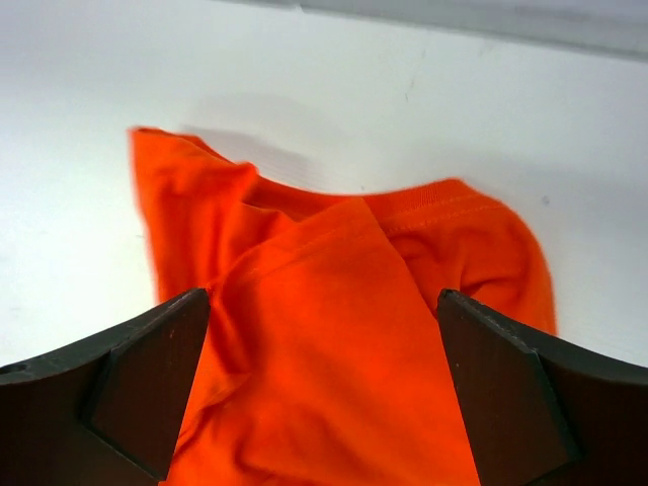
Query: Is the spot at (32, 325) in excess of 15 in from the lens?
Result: No.
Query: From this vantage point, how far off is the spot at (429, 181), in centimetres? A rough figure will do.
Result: 23
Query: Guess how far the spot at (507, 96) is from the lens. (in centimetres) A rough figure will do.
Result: 23
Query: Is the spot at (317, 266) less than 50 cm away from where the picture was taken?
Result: Yes.
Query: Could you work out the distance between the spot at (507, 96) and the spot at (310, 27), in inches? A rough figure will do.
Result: 6
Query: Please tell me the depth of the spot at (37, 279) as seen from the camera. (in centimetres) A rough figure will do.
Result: 29
